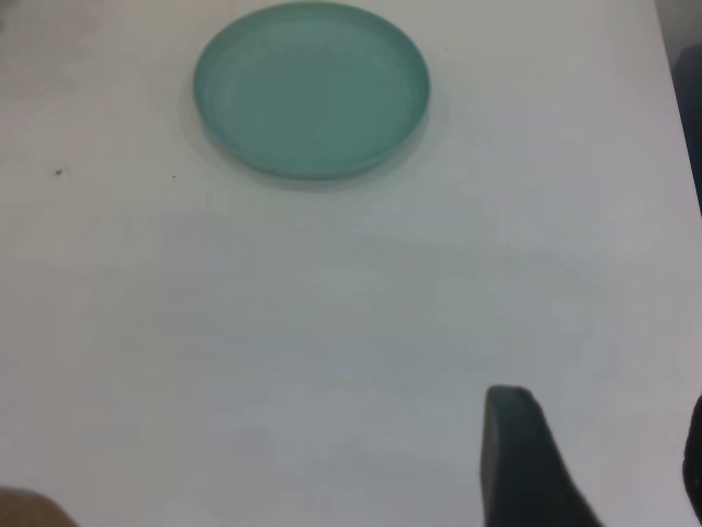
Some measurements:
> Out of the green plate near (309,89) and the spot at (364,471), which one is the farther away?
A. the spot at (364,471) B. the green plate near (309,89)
B
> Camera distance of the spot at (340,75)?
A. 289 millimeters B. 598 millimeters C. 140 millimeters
B
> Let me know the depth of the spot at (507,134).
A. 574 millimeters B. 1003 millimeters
A
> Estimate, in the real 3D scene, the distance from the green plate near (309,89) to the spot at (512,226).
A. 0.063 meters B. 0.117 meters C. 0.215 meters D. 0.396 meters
C
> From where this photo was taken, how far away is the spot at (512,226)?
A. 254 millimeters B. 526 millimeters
B
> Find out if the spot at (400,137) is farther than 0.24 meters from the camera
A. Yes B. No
A
